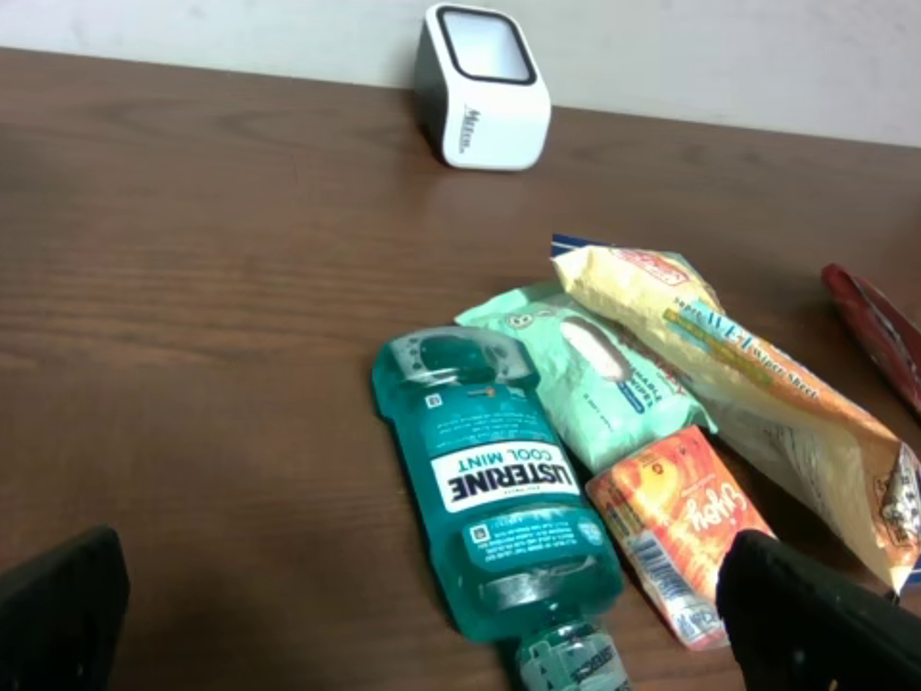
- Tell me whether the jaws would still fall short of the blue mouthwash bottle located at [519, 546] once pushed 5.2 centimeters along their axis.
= Yes
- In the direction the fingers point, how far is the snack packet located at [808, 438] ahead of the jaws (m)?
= 0.140
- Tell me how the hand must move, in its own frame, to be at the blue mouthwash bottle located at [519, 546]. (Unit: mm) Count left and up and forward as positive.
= [-35, -83, 91]
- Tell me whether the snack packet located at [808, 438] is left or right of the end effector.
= right
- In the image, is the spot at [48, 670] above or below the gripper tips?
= Below
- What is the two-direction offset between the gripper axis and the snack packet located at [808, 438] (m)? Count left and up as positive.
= [-0.160, -0.073]
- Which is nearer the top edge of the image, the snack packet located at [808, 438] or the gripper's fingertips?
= The snack packet located at [808, 438]
